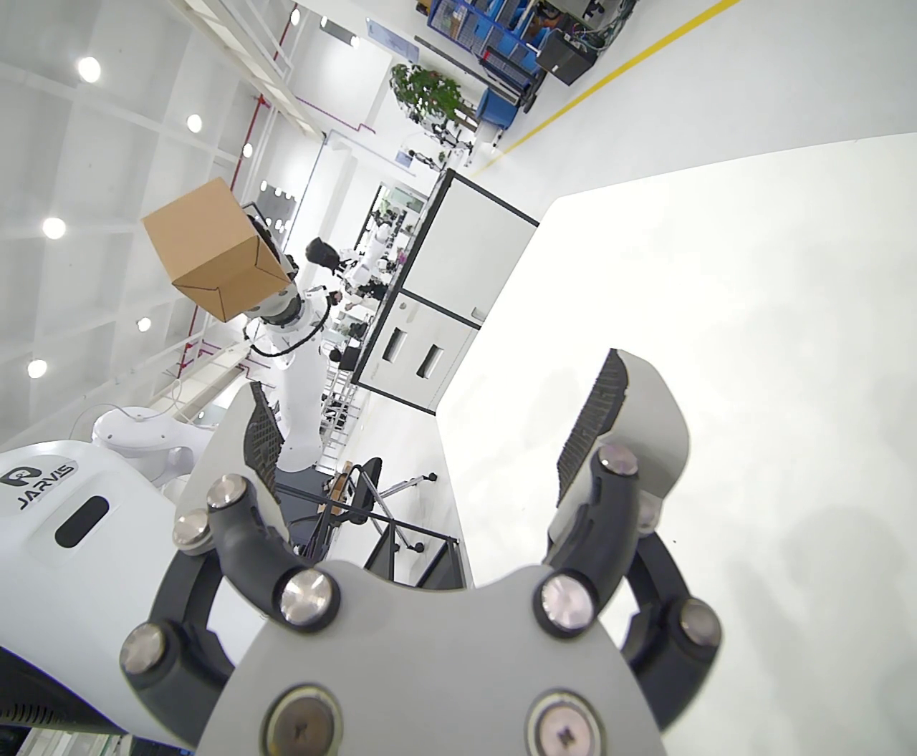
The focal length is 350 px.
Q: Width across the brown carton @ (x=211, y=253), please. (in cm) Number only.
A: 7.9
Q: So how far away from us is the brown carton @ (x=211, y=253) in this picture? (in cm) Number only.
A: 27.7
